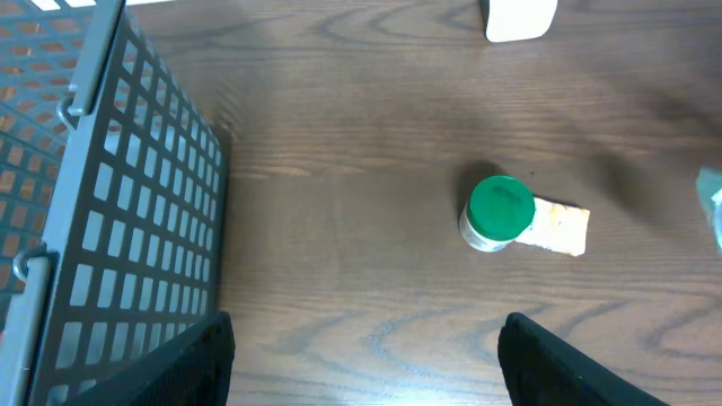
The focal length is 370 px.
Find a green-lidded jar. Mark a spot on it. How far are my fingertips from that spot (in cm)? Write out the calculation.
Where the fingertips would meet: pixel (360, 333), depth ≈ 9.5 cm
Green-lidded jar: pixel (498, 214), depth ≈ 36.8 cm
Forward = object depth - fingertip depth = 36.8 - 9.5 = 27.3 cm
Right of the fingertips ≈ 13.6 cm
Down from the fingertips ≈ -2.2 cm
Total distance = sqrt(forward^2 + right^2 + down^2) = sqrt(27.3^2 + 13.6^2 + (-2.2)^2) = 30.6 cm
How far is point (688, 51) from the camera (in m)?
0.50
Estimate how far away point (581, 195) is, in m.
0.45
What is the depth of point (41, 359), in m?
0.19
